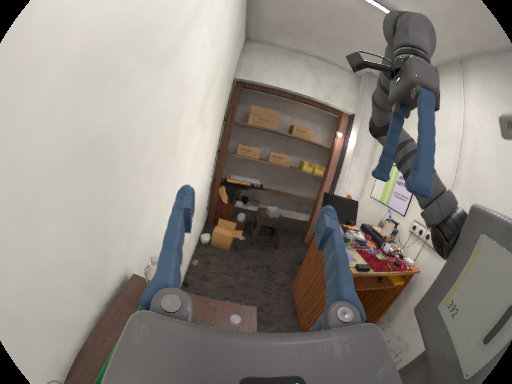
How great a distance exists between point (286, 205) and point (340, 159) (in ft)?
3.685

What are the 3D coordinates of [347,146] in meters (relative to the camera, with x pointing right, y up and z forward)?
(1.188, 0.591, 2.058)

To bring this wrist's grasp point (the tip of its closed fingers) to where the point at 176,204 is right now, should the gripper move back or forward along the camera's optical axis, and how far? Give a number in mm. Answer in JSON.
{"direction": "back", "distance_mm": 40}

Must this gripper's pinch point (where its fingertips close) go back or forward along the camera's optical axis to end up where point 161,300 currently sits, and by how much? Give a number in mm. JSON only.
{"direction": "back", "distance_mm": 120}

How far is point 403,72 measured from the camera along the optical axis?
0.454 feet

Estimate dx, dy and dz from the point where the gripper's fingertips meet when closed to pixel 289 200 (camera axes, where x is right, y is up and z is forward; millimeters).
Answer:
(534, -119, 2641)

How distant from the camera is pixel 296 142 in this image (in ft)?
8.405

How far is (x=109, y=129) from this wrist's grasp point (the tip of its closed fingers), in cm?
37.3

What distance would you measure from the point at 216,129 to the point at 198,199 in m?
0.759

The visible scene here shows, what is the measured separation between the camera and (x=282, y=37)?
59.23 inches

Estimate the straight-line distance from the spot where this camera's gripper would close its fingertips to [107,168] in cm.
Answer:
37.5

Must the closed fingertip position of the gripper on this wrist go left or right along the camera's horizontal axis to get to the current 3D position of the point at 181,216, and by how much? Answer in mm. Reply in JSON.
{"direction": "left", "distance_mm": 57}

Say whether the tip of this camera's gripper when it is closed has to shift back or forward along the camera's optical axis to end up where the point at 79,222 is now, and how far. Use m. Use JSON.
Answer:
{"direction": "forward", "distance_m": 0.053}

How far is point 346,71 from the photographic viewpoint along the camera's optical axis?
1793mm

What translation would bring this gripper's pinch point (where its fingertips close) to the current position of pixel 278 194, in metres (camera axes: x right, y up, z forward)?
(0.322, -0.019, 2.376)

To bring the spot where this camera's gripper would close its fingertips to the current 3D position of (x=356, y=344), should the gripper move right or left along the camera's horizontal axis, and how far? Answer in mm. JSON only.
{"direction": "right", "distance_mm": 33}

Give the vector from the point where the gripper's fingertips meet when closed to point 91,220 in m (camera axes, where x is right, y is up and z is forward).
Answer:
(-0.362, -0.045, 0.094)

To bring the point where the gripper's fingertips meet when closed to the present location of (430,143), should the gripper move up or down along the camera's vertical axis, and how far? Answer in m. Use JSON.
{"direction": "up", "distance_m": 0.067}

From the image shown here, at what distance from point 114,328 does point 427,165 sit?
0.650 meters

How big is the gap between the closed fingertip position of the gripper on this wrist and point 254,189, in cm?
234.8
